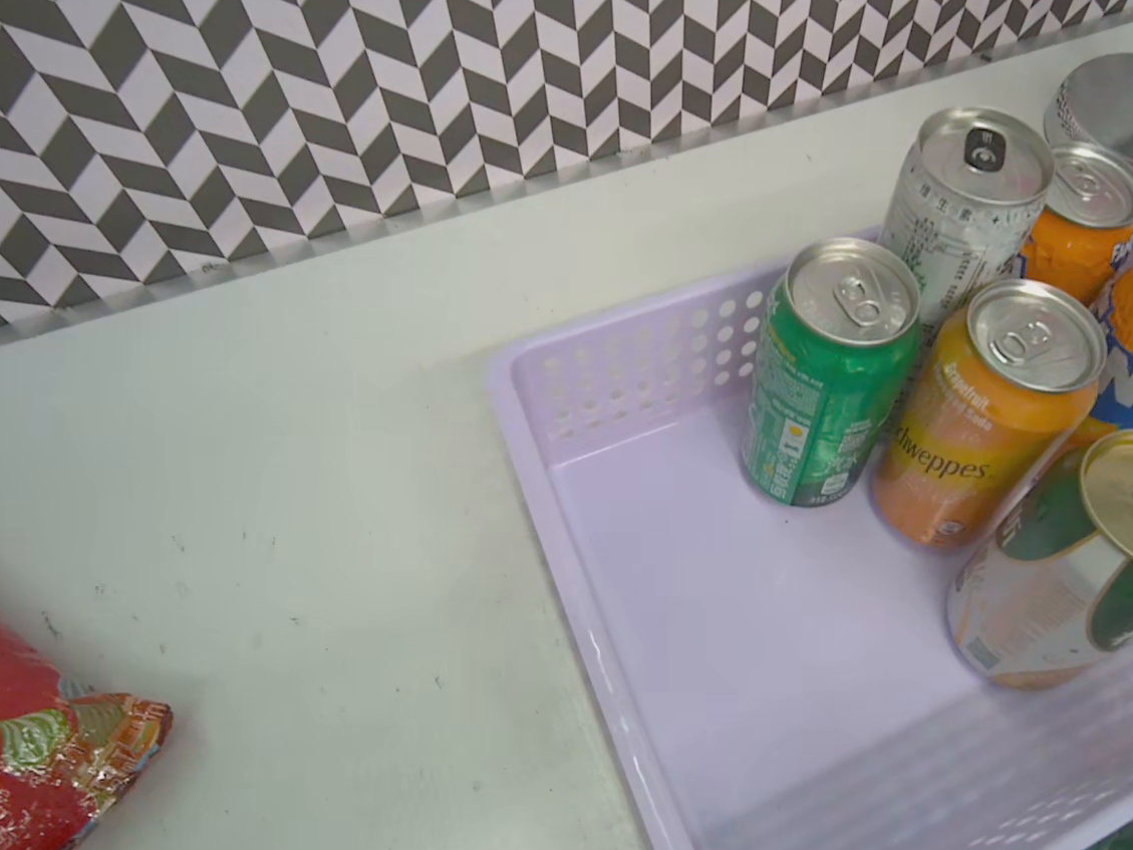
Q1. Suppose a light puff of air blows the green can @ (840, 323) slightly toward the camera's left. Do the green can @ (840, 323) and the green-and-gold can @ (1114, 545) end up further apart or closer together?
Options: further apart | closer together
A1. further apart

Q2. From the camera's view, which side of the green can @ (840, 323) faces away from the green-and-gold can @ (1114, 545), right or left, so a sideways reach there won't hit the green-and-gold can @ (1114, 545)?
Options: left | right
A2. left

